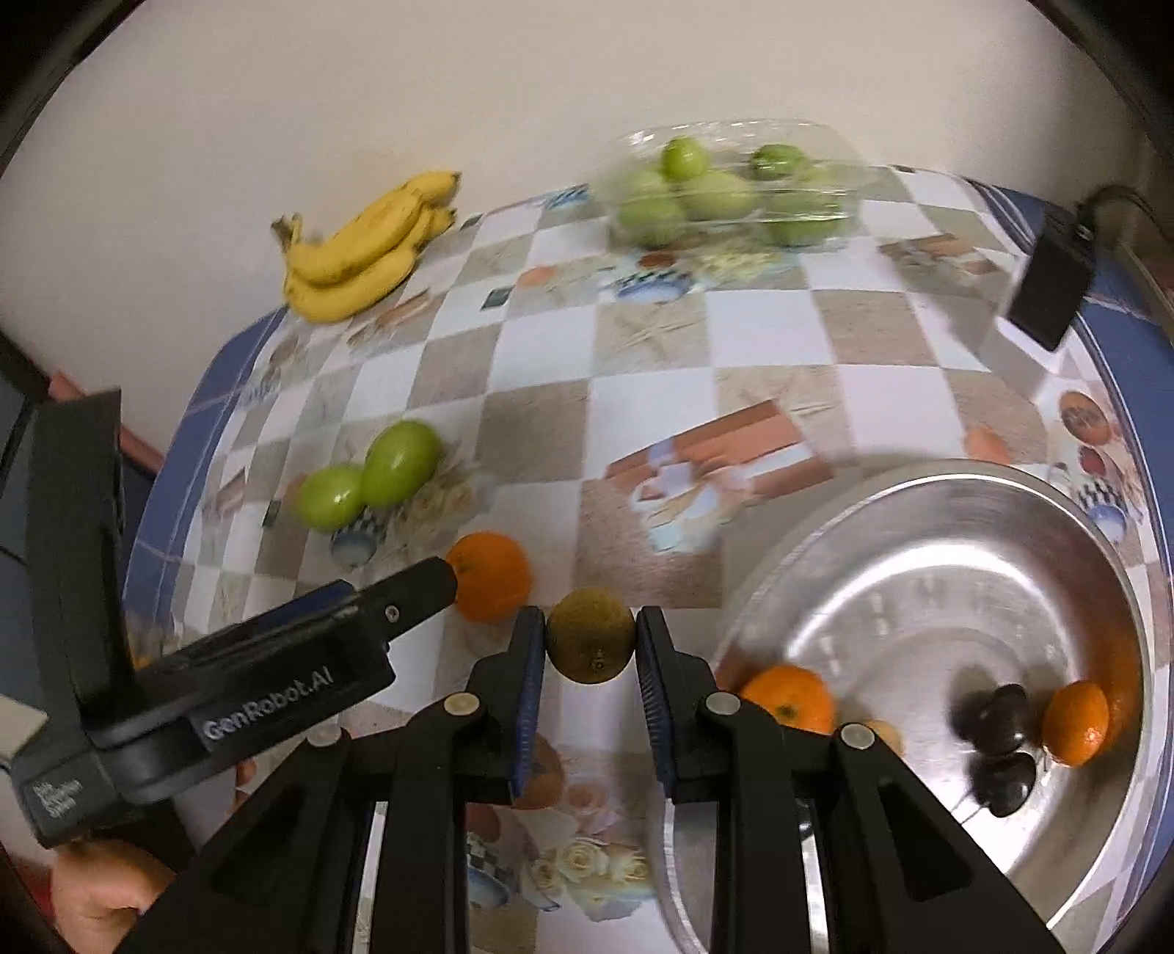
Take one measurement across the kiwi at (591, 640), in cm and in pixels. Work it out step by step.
Actual size ≈ 2.6 cm
Edge pixels: (591, 588), (591, 684)
Apparent size = 684 - 588 = 96 px
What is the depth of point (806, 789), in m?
0.062
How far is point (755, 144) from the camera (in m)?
0.247
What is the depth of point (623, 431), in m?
0.218
